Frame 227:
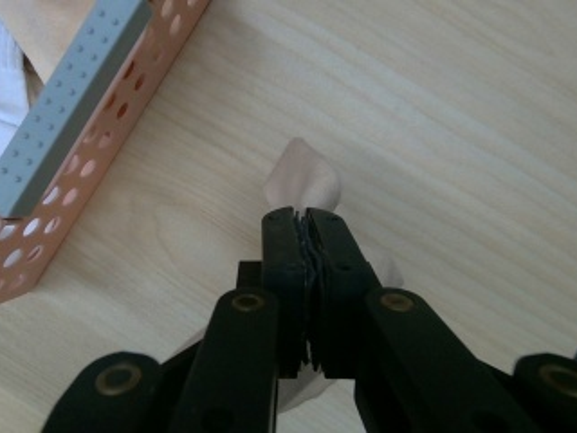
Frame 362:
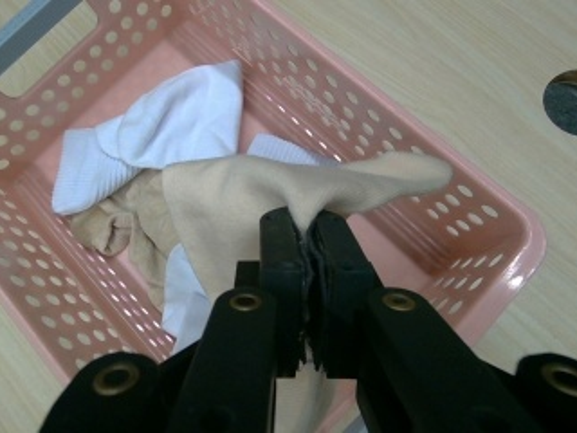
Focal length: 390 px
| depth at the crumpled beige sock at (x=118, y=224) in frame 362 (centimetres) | 26.0 |
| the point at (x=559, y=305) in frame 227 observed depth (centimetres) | 20.2 |
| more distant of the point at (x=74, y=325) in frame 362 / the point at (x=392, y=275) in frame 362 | point at (x=392, y=275) in frame 362 |
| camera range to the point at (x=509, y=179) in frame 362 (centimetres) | 27.0 |
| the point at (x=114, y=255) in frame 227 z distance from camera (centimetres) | 19.2 |
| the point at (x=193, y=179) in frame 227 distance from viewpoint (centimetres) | 19.3 |
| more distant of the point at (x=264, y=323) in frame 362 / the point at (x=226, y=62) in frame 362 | point at (x=226, y=62) in frame 362 |
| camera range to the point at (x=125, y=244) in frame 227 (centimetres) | 19.2 |
